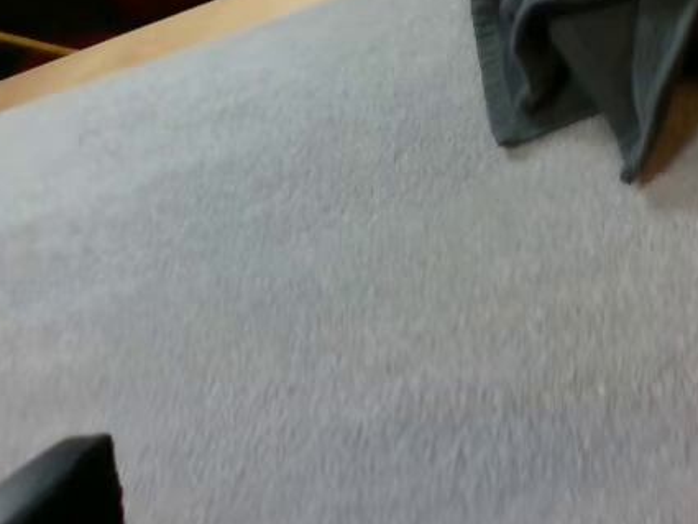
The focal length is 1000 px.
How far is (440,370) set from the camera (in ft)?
1.497

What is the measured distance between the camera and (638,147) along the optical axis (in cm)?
45.0

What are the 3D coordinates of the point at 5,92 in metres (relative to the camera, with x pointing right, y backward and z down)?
(-0.345, -1.040, -0.171)

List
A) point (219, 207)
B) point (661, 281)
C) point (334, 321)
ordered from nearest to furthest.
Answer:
point (661, 281) < point (334, 321) < point (219, 207)

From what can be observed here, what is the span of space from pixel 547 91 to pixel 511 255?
0.097 m

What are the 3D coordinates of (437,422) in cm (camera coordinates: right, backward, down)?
(3.9, -43.6, 7.1)

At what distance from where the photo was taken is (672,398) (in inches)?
14.96

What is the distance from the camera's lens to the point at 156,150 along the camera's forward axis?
30.24 inches

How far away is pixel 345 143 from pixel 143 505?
252mm

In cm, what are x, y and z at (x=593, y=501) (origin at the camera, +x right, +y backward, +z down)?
(9.1, -36.9, 8.9)

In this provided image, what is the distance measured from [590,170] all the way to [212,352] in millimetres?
229

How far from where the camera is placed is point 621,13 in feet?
1.493

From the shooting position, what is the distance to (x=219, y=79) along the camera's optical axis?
0.797 metres

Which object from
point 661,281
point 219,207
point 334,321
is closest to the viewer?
point 661,281

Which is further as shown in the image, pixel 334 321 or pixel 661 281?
pixel 334 321

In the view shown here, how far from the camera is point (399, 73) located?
653mm

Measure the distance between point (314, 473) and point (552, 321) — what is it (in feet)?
0.422

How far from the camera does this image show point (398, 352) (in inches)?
18.92

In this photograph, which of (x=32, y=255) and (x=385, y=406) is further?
(x=32, y=255)

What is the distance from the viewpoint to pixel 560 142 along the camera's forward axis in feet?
1.693

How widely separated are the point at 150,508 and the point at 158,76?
45.4 centimetres

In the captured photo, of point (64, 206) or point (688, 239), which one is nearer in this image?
point (688, 239)

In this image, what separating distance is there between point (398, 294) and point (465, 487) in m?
0.129
